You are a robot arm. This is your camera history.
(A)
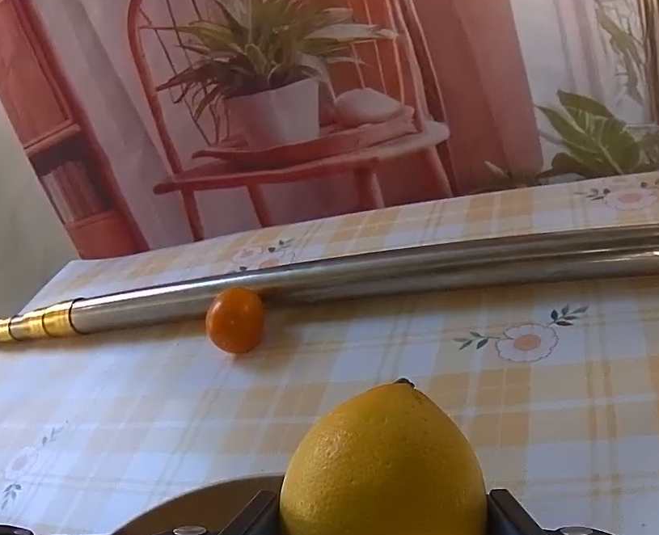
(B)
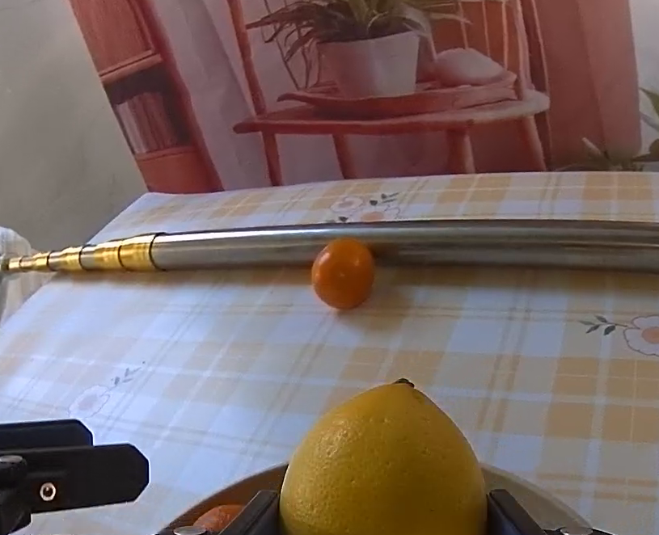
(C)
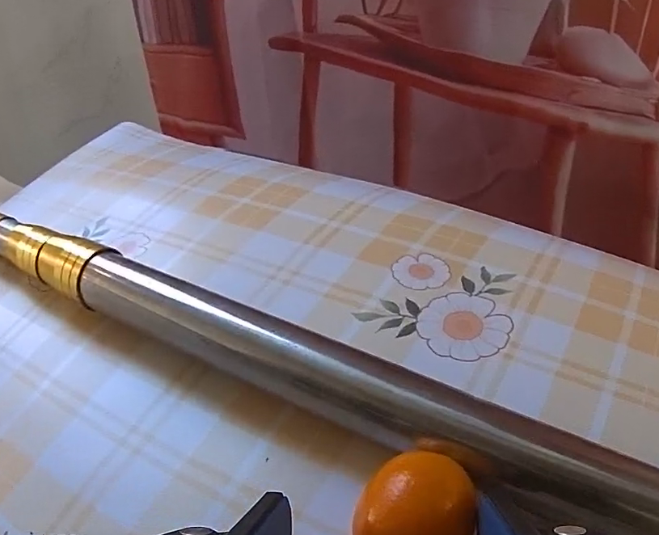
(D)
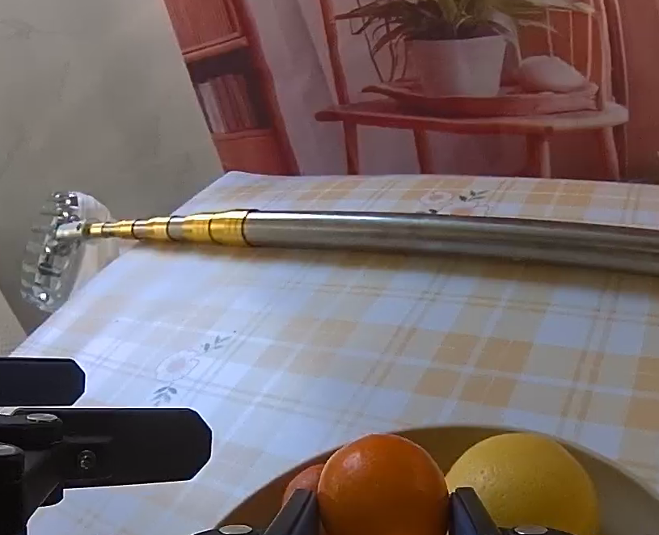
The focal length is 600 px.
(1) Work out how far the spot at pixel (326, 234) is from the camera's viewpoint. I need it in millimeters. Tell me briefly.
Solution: Estimated at 436 millimeters.
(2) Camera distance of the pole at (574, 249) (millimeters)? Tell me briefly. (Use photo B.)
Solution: The depth is 301 millimeters.
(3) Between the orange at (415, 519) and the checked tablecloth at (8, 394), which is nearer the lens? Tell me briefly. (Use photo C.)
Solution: The orange is closest.
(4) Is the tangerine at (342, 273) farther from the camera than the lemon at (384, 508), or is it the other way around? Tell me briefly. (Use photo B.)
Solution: The tangerine is further away.
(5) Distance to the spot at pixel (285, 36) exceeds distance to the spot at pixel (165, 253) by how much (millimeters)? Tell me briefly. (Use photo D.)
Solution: Estimated 345 millimeters.
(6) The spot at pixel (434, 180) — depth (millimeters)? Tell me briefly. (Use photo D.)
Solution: That's 517 millimeters.
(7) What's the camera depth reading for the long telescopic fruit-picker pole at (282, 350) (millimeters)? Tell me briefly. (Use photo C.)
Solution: Around 208 millimeters.
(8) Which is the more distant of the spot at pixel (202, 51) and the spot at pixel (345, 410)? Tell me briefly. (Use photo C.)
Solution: The farther one is the spot at pixel (202, 51).
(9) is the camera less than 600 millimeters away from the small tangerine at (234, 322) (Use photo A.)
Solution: yes
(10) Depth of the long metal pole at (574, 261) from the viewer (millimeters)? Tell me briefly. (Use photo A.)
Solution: It's 301 millimeters away.
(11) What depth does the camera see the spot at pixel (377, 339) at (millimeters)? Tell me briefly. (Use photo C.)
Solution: Its depth is about 242 millimeters.
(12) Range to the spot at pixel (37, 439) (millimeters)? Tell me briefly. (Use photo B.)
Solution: Looks like 189 millimeters.
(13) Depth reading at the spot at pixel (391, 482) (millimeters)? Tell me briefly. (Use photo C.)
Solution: 156 millimeters, roughly.
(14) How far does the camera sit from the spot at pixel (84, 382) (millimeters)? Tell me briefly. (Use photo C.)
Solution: Depth: 239 millimeters.
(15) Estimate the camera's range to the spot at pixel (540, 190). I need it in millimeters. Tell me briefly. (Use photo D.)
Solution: The camera is 454 millimeters from the spot at pixel (540, 190).
